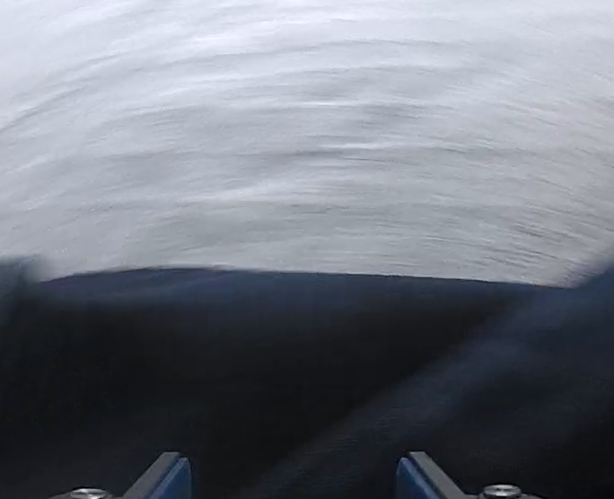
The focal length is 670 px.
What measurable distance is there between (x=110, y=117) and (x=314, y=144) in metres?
0.204

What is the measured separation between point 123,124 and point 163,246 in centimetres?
19.1

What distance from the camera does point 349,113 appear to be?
42.0 cm

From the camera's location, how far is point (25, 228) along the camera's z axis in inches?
15.74

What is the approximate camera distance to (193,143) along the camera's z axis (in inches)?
17.15

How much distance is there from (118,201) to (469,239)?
0.705 ft

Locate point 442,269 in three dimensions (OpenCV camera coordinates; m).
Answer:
(0.058, 0.008, 0.282)

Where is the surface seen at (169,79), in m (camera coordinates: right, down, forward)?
(-0.116, -0.146, 0.551)

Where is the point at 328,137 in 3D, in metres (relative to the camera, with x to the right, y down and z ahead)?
(0.013, -0.068, 0.401)

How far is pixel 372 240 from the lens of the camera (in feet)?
1.015

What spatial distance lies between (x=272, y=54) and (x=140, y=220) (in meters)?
0.233

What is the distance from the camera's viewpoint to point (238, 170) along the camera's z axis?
1.290 ft

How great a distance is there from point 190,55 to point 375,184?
314 mm

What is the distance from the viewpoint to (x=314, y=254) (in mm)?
311

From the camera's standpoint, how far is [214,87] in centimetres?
50.8

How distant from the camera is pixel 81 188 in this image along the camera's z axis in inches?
16.77

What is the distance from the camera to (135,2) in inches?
34.11
